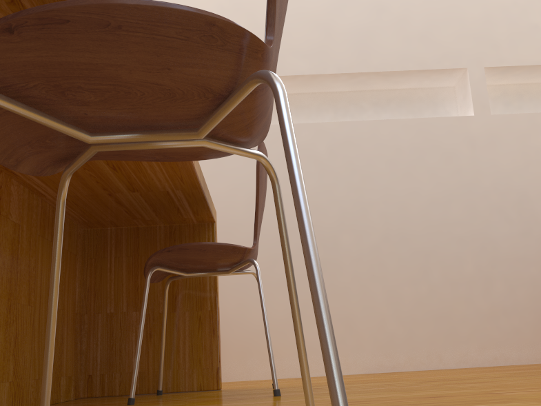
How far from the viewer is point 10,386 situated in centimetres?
145

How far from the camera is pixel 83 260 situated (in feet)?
6.82

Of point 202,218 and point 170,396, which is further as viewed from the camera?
point 202,218

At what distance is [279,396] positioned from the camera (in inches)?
58.3

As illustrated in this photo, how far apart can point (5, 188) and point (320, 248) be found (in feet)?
5.45

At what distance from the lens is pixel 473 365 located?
2.74 metres

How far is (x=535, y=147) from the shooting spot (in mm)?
2992

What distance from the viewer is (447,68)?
10.2ft

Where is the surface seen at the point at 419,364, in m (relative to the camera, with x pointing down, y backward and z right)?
(0.73, -2.74, 0.67)

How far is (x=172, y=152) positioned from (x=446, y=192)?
2365mm

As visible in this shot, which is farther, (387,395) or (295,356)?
(295,356)

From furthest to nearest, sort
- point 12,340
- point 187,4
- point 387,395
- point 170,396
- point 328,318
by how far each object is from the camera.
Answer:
point 187,4 > point 170,396 > point 12,340 > point 387,395 > point 328,318

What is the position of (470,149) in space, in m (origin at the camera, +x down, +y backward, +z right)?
(-0.26, -2.99, 0.98)

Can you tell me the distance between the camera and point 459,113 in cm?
326

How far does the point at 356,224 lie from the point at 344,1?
119 cm

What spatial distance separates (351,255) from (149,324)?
3.78 ft

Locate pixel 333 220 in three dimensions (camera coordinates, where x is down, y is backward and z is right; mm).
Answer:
(82, -2899, 302)

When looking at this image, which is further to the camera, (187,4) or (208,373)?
(187,4)

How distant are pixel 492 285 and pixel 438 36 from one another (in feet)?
4.25

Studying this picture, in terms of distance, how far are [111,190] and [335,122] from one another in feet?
5.22

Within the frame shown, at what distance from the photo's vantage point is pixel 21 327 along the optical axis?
1.53 meters

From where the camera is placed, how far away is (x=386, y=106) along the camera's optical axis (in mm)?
3278

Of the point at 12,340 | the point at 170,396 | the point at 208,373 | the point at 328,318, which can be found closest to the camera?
the point at 328,318
